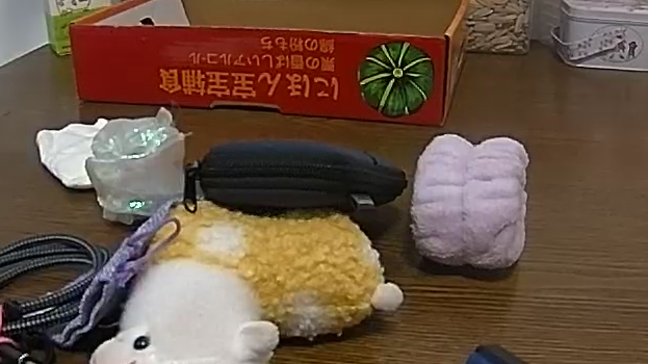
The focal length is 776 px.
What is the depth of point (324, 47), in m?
0.58
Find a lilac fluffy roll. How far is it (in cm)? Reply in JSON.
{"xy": [471, 199], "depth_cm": 35.6}
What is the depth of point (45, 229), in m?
0.45
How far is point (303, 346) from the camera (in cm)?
32.8
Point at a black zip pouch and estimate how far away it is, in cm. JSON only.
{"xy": [294, 174], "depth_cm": 32.4}
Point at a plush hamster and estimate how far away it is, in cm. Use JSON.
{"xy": [240, 311], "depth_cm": 27.8}
